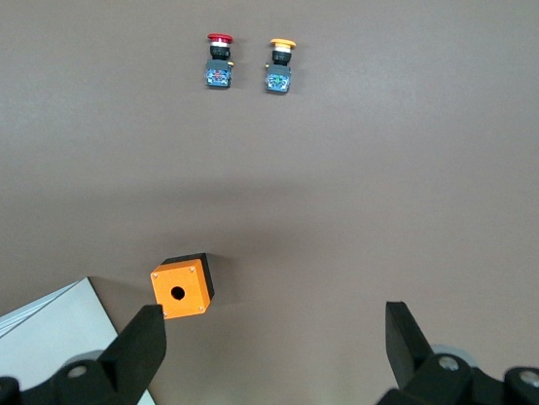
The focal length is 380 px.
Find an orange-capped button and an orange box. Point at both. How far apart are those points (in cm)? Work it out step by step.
Orange-capped button: at (281, 67), depth ≈ 56.9 cm
Orange box: at (183, 287), depth ≈ 57.5 cm
Offset in the image plane ≈ 36.7 cm
Depth offset = 57.5 − 56.9 = 0.6 cm
Total distance = √(offset in the image plane² + depth offset²) = √(36.7² + 0.6²) = 36.7 cm
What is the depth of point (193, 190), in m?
0.622
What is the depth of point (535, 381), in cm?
9.3
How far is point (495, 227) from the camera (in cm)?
62.3
